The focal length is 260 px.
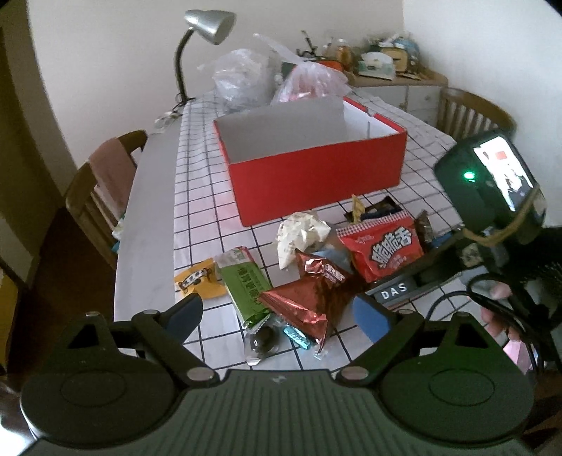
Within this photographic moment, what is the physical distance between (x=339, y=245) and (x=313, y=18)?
1.208m

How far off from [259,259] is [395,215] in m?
0.186

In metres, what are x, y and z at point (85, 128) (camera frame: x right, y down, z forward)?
(-0.898, -0.492, 0.908)

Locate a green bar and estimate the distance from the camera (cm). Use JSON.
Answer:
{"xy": [244, 282], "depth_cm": 29.6}

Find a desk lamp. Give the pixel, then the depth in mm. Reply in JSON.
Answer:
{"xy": [204, 32], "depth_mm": 663}

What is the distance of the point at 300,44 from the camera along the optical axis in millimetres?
1007

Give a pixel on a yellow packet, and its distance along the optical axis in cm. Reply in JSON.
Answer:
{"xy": [198, 282], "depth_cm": 29.7}

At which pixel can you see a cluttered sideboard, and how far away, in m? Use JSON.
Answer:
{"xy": [393, 77], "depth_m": 0.958}

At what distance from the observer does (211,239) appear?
1.255 ft

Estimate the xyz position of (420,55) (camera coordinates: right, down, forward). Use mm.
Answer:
(806, -1010, 1066)

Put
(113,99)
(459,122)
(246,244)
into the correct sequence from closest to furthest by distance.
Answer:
(246,244) < (113,99) < (459,122)

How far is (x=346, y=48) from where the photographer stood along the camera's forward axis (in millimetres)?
896

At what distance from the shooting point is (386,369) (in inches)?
2.40

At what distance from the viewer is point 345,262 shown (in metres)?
0.303

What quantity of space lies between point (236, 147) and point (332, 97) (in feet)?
0.752

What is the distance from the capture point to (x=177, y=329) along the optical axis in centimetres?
10.5

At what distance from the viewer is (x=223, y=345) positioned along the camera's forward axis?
0.859 feet

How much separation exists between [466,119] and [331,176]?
3.730 ft

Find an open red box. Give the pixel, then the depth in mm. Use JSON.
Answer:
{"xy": [315, 172], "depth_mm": 356}

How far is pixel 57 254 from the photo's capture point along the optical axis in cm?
161.0

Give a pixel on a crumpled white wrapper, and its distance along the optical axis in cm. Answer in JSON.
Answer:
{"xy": [300, 235], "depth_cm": 30.8}

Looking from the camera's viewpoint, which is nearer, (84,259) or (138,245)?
(138,245)
